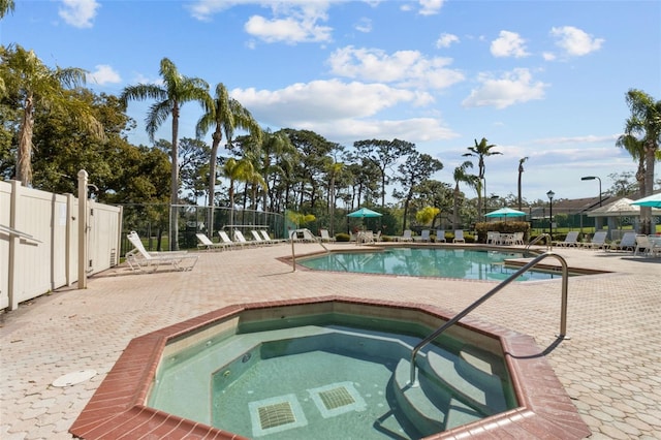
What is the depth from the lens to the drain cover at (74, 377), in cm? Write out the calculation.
Opposite edges: (51, 384), (97, 372)
Actual size parallel to the image plane ≈ 38.6 cm
Apparent size = sqrt((97 - 51)^2 + (384 - 372)^2) = 48 px
Focal length ≈ 370 px
Distance from the camera = focal length * actual size / apparent size = 370 * 38.6 / 48 = 297.5 cm
